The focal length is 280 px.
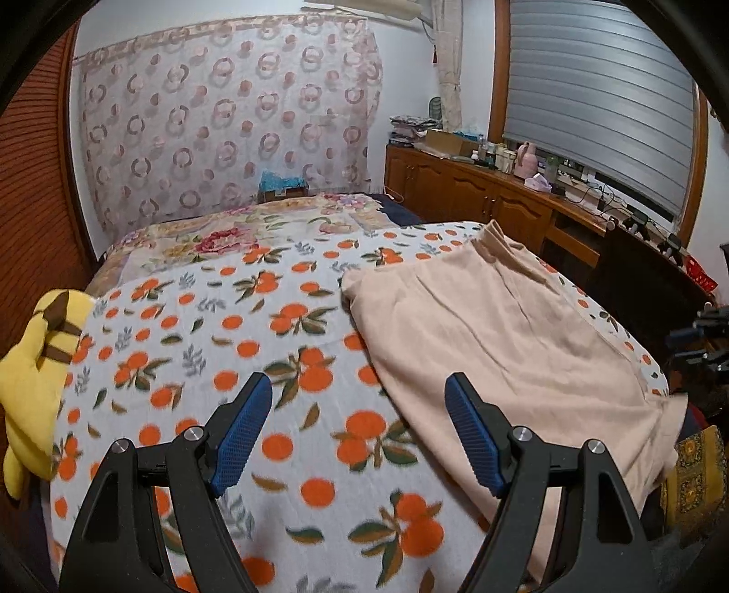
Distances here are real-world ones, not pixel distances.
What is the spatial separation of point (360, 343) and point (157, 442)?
183 mm

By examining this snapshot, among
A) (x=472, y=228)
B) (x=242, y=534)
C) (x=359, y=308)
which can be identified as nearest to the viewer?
(x=242, y=534)

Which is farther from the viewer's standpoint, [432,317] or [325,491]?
[432,317]

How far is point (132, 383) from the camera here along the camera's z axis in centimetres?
17.9

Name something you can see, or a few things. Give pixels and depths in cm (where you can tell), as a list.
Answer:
- orange-print blanket [237, 346]: 22.4 cm
- yellow plush toy [32, 360]
- patterned curtain [227, 122]: 143.0 cm
- wooden cabinet [500, 202]: 126.3 cm
- beige garment [510, 346]: 23.2 cm

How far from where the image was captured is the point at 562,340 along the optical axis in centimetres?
23.0

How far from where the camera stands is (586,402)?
17.7cm

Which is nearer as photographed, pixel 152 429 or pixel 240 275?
pixel 152 429

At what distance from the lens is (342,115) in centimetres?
170.4

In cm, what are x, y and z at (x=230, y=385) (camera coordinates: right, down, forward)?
(-9.6, 6.0, 19.3)

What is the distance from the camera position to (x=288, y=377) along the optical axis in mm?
204

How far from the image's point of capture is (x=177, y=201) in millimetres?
1568

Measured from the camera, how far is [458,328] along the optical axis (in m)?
0.250

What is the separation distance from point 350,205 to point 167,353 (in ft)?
3.972

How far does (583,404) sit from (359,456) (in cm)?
19.7

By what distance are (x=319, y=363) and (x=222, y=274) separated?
181 mm

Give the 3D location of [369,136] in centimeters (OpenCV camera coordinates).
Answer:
(9.3, -131.8, 189.9)

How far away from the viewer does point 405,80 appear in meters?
1.676
